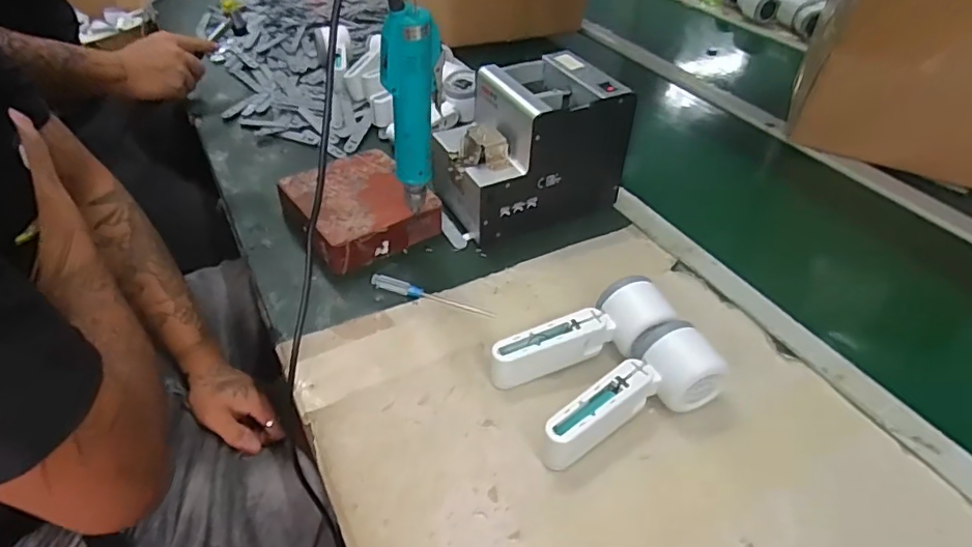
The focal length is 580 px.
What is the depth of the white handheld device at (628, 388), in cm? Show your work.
Opposite edges: (541, 450), (726, 364)
Real size ≈ 15.7 cm
Size in the image = √((726 − 541)² + (450 − 364)²) = 204 px
Distance from the camera = focal length × real size ÷ size in the image = 580 × 15.7 ÷ 204 = 44.6 cm
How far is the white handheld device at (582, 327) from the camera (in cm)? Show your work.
Opposite edges: (491, 382), (664, 296)
Real size ≈ 16.5 cm
Size in the image = √((664 − 491)² + (382 − 296)²) = 193 px
Distance from the camera = focal length × real size ÷ size in the image = 580 × 16.5 ÷ 193 = 49.6 cm
